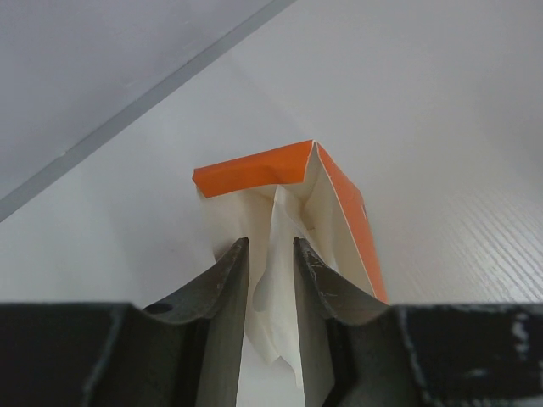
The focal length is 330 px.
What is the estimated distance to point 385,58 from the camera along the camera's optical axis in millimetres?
256

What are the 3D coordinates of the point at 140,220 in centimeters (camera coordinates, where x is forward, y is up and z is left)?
(27.9, -1.2, 11.3)

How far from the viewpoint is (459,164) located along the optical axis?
0.767 ft

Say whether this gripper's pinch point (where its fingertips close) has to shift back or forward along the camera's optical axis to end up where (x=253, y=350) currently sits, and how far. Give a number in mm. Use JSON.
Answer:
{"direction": "forward", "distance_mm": 95}

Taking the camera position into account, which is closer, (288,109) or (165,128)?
(288,109)

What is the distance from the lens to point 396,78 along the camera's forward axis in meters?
0.25

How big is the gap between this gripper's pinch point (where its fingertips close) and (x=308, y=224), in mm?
24

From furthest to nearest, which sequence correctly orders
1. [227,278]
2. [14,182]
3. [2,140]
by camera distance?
[14,182], [2,140], [227,278]

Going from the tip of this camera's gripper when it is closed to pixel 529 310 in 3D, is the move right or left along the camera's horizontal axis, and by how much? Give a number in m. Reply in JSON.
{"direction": "right", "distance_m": 0.028}

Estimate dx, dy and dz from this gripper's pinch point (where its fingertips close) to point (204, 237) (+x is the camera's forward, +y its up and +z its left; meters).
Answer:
(0.116, -0.008, 0.054)

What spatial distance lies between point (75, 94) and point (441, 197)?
0.963 ft

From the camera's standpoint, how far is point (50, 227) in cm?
29.6

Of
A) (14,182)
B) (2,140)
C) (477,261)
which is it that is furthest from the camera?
(14,182)

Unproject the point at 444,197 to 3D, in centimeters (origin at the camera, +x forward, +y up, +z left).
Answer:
(23.3, 0.6, -12.0)

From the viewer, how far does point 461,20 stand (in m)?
0.25

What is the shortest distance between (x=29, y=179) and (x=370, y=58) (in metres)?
0.33

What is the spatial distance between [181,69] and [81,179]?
0.13 metres

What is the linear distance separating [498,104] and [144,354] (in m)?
0.28

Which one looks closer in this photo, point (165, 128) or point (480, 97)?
point (480, 97)

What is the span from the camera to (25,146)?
0.928 ft

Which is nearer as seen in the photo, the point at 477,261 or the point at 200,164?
the point at 477,261

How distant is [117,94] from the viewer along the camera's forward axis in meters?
0.29

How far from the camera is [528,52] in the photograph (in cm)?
23.6

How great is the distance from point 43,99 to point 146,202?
0.359 feet

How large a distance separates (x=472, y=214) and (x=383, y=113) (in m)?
0.10

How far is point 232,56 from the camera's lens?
0.28 meters

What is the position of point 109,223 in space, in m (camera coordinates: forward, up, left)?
(0.284, -0.015, 0.142)
